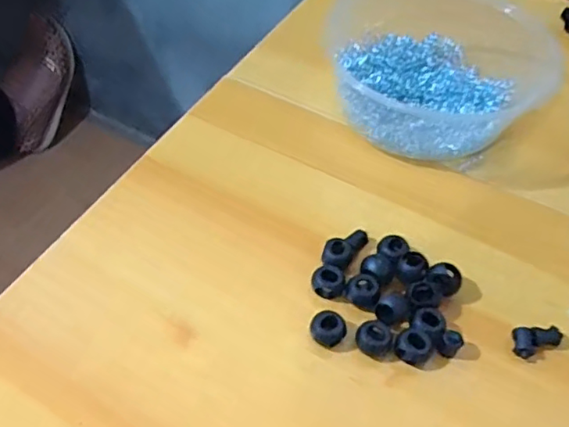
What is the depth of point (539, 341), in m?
0.275
